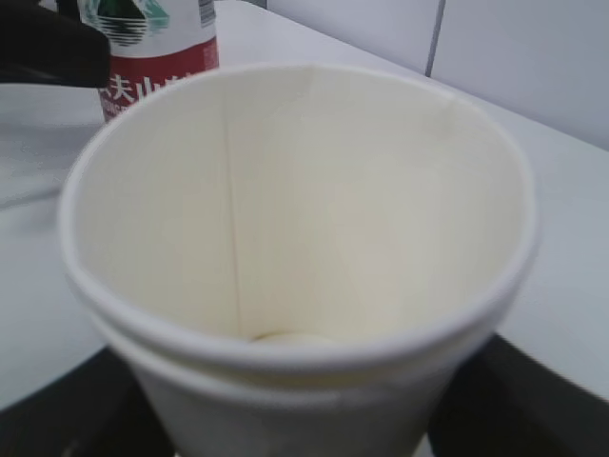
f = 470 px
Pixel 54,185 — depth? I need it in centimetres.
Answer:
29.0 cm
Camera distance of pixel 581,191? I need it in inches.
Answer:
11.7 in
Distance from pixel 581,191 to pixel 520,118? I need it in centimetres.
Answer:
11.5 cm
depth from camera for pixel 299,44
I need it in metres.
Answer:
0.548 m
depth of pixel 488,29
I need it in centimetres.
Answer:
40.2 cm
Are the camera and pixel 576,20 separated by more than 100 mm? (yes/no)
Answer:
yes
